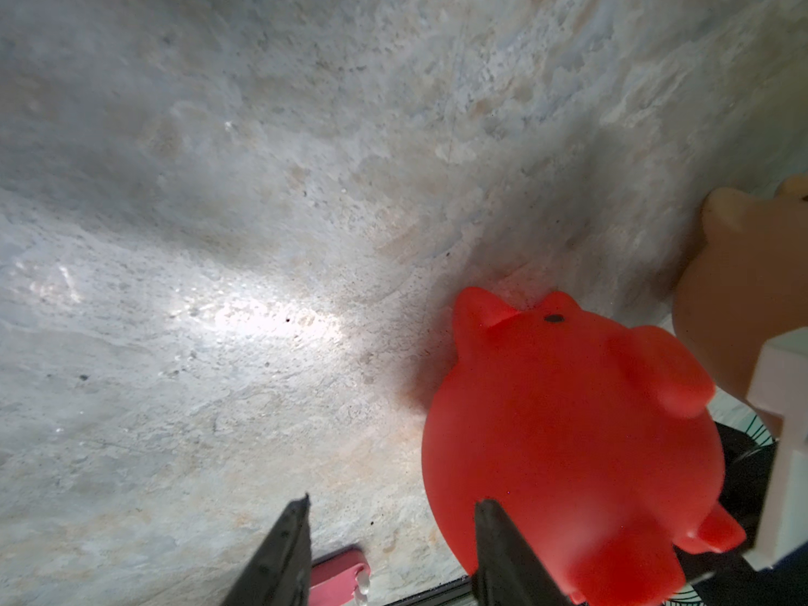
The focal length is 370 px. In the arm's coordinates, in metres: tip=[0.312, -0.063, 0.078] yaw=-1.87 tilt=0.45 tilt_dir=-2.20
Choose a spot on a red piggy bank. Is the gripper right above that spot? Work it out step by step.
Red piggy bank: at (571, 429)
Where the gripper would land: (319, 346)
Error right in the picture ≈ 0.061 m
Error up in the picture ≈ -0.001 m
Picture right, in the arm's axes = (cos(yaw), sin(yaw)) = (cos(-1.87), sin(-1.87)) = (-0.295, -0.956)
Picture up, in the arm's axes = (-sin(yaw), cos(yaw)) = (0.956, -0.295)
Move = error right · picture right + error up · picture up = 0.061 · (-0.295, -0.956) + (-0.001) · (0.956, -0.295) = (-0.019, -0.058) m
Target = tip + move = (0.312, -0.063) + (-0.019, -0.058) = (0.293, -0.121) m
Distance to move = √((-0.019)² + (-0.058)²) = 0.061 m
Lined up (within 0.02 m)? 0.061 ≥ 0.02, so no
